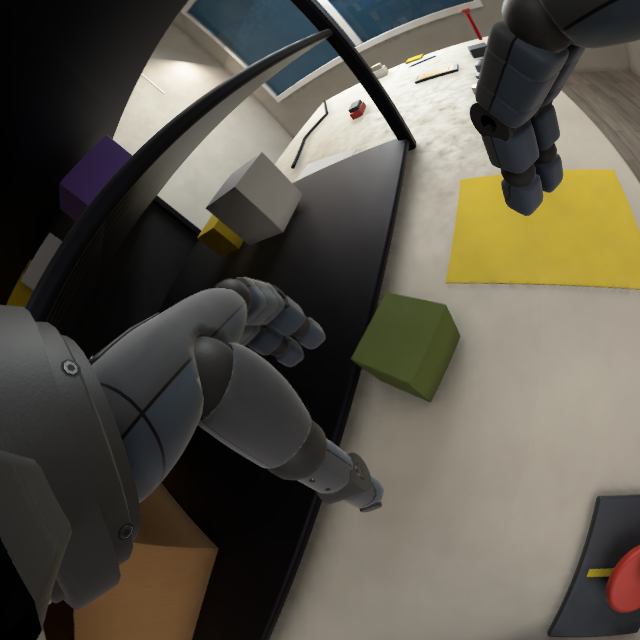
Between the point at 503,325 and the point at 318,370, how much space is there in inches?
9.68

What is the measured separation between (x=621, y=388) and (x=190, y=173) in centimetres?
304.7

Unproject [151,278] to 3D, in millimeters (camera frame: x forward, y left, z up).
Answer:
(1072, 733, 181)

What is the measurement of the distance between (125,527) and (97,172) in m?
0.76

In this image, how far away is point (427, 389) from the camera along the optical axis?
0.924ft

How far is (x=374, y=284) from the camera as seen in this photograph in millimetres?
395

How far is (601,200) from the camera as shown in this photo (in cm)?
23.8

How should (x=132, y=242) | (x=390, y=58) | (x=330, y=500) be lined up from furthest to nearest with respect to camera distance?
1. (x=390, y=58)
2. (x=132, y=242)
3. (x=330, y=500)

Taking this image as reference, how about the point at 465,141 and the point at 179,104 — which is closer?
the point at 465,141

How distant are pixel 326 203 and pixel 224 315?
587mm

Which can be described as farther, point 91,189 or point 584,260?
point 91,189

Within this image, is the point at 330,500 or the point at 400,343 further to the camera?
the point at 400,343

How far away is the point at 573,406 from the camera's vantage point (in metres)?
0.19

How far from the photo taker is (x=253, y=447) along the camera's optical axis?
0.07 meters

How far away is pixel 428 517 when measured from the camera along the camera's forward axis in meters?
0.23

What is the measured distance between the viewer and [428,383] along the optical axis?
27.9 cm

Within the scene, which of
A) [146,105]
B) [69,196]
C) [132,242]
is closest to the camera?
[69,196]

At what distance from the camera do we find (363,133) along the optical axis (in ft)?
2.69

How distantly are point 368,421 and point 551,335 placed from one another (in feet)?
0.80

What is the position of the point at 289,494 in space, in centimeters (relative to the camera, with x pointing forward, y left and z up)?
(30.4, 3.8, -21.7)

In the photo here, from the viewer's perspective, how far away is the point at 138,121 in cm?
181.3

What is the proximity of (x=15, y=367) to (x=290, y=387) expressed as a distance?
0.233 ft

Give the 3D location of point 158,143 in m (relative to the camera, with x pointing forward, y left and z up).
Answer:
(0.163, 0.124, 0.136)
